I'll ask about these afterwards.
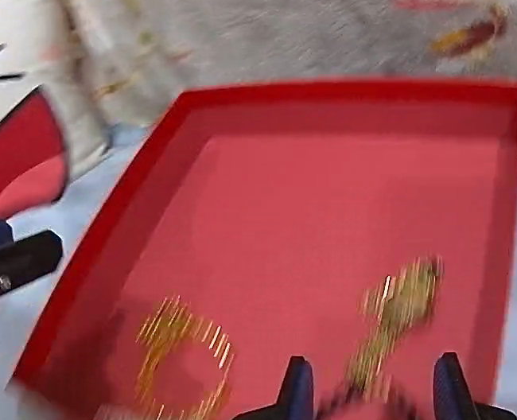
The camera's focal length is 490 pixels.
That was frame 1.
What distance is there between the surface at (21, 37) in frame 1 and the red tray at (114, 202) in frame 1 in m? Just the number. 0.279
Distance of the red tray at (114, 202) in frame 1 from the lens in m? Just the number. 0.316
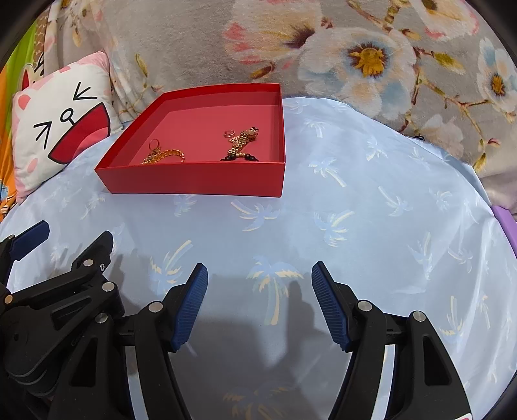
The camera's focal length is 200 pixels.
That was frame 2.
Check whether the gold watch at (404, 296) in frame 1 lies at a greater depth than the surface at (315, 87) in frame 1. No.
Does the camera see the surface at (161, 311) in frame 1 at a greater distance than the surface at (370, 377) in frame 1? Yes.
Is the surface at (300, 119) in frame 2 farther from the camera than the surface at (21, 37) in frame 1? No.
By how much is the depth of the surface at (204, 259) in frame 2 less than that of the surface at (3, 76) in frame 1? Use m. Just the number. 0.280
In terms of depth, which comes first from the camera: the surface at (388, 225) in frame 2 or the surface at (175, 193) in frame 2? surface at (388, 225) in frame 2
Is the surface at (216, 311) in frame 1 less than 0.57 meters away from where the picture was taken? Yes.
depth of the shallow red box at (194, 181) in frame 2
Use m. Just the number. 0.203
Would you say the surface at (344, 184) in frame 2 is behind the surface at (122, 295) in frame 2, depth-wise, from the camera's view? Yes.
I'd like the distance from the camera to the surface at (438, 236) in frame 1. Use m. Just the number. 0.256
